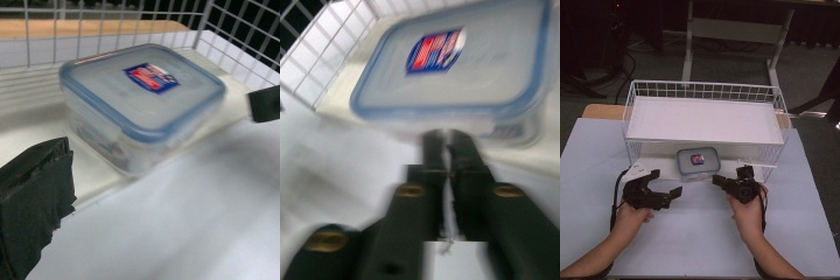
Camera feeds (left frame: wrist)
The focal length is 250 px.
- Give me the width of the container @ column 141, row 105, please.
- 0.096 m
- How far from the camera would you say the container @ column 141, row 105 is?
- 0.172 m
